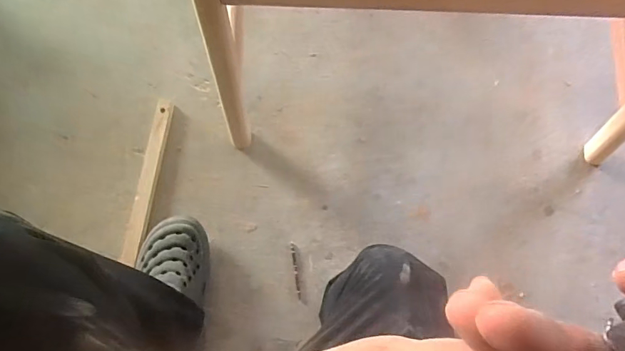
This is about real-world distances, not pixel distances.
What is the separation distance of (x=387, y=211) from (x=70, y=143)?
0.569 metres

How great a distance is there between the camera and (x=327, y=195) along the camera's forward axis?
2.520 feet

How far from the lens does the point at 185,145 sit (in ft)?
2.580

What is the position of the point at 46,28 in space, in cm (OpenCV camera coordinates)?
(-48.5, -26.7, 79.7)

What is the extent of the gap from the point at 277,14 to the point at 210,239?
17.45 inches

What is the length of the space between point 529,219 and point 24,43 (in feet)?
3.113

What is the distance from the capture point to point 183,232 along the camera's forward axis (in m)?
0.709

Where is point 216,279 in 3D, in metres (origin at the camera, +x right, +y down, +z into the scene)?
(-0.161, 0.175, 0.734)

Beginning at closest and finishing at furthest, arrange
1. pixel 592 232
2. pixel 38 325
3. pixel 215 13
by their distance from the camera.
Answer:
pixel 38 325 → pixel 215 13 → pixel 592 232

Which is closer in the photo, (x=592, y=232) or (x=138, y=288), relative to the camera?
(x=138, y=288)

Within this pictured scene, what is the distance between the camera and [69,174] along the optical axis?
2.524 ft

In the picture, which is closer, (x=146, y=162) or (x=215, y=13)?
(x=215, y=13)

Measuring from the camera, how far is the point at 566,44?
0.836 m

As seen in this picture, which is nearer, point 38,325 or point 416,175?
point 38,325

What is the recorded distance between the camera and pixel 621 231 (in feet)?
2.430

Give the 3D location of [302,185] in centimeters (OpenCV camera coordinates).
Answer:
(-1.8, 1.8, 77.4)

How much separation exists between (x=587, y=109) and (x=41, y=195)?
38.42 inches

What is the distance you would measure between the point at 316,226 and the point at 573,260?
17.15 inches

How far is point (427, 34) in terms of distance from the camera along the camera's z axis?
2.731 feet

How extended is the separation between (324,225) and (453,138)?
27.7 centimetres

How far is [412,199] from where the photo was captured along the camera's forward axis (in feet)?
2.522

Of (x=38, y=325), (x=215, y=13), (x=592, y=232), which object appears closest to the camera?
(x=38, y=325)

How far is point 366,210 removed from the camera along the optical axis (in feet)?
2.504
